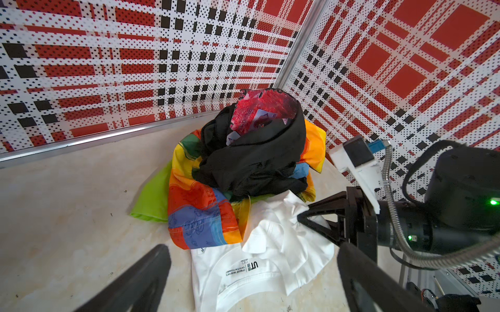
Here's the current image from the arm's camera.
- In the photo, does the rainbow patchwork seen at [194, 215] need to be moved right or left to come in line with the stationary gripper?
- right
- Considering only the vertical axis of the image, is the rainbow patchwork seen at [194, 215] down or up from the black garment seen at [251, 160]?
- down
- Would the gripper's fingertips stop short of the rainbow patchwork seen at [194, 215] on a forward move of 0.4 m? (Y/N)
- N
